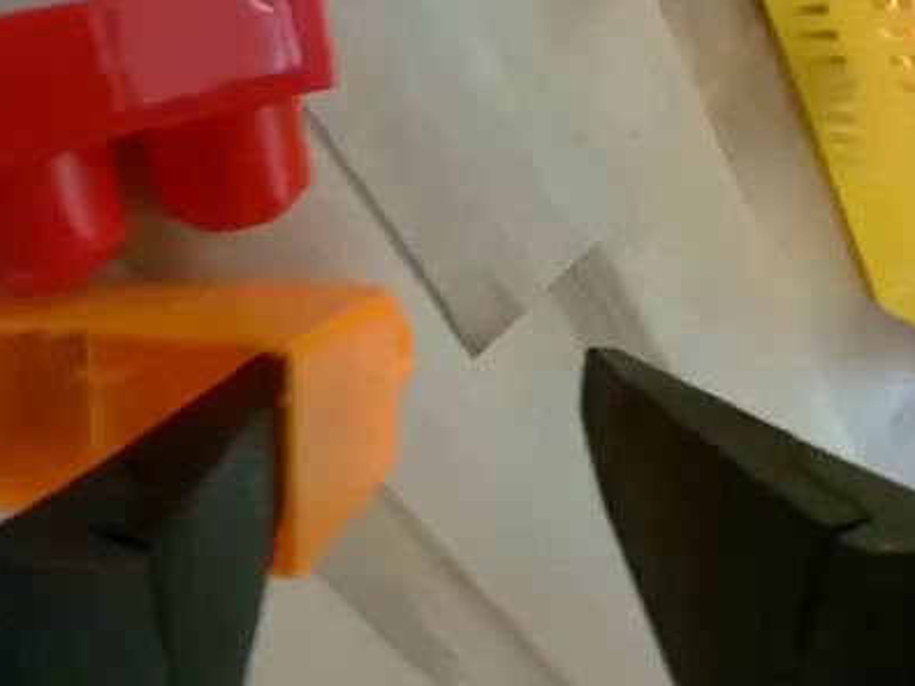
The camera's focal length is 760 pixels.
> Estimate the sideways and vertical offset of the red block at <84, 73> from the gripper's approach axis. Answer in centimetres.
Left 5.0 cm, up 4.4 cm.
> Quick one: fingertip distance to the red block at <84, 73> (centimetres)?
6.7 cm.
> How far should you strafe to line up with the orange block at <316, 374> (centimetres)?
Left 1.9 cm.
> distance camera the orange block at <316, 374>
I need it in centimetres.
10.1 cm.
